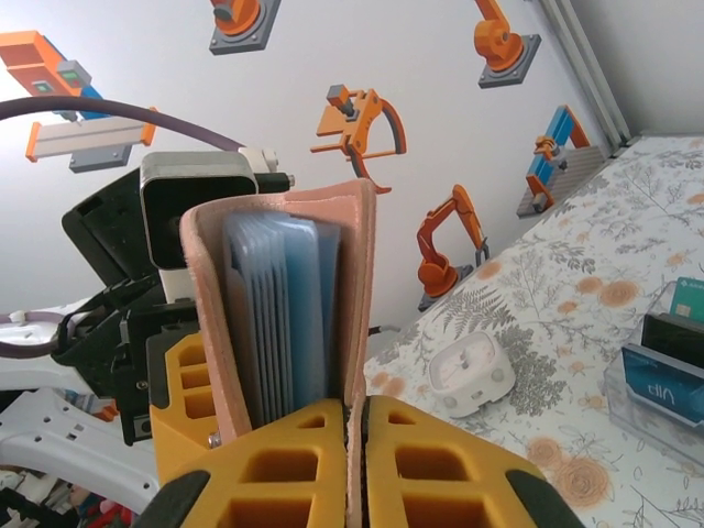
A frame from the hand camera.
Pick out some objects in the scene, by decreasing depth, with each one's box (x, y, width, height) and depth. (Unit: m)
white alarm clock: [428, 331, 88, 87]; 0.470 m
clear plastic card stand: [604, 282, 100, 188]; 0.335 m
blue card: [622, 344, 82, 85]; 0.327 m
blue card: [271, 215, 57, 195]; 0.089 m

